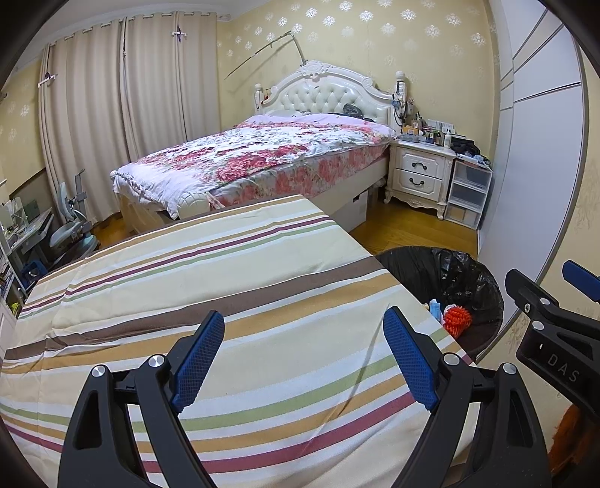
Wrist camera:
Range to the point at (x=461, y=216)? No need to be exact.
Roughly 5ft from the viewpoint.

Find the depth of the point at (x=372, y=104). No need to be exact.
Close to 6ft.

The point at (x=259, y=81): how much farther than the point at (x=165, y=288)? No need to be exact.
The point at (x=259, y=81) is 7ft farther back.

